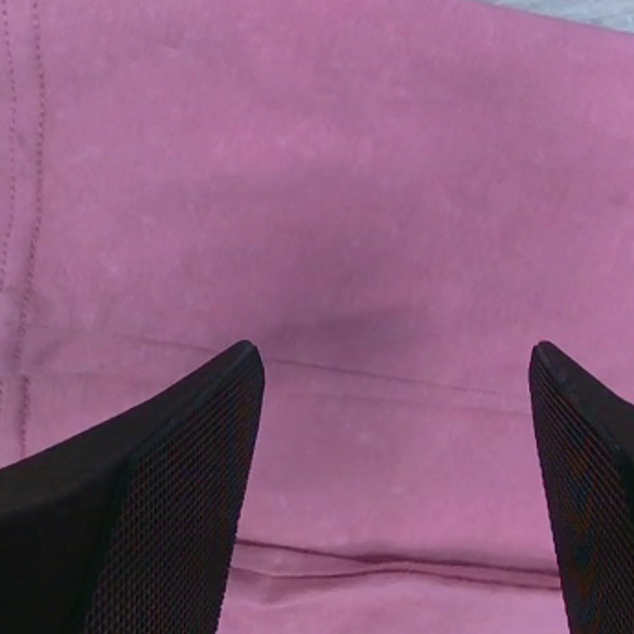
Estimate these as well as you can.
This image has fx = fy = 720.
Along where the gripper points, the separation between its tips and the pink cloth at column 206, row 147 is 0.056 meters.
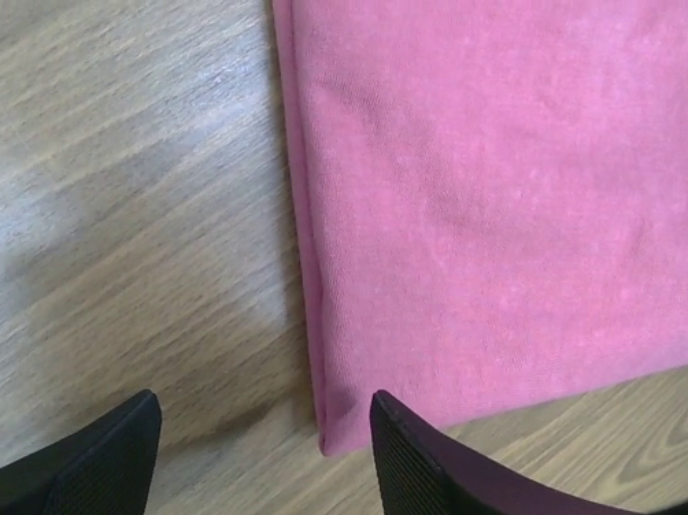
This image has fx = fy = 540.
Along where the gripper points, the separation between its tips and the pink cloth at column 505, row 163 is 0.060 meters.
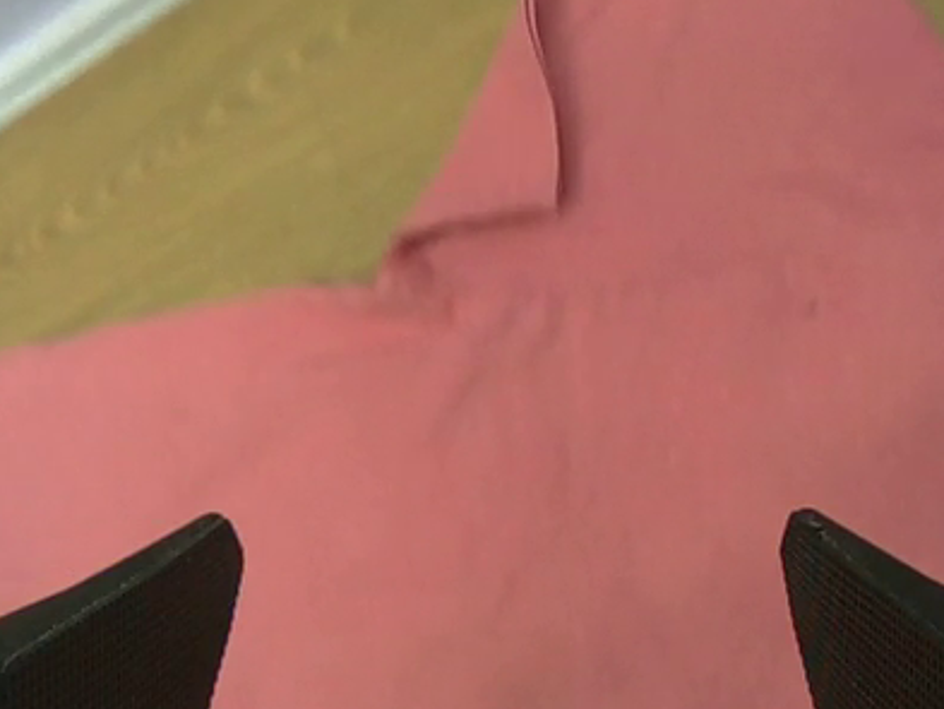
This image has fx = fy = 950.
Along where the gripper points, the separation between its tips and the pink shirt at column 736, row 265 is 0.170 meters.
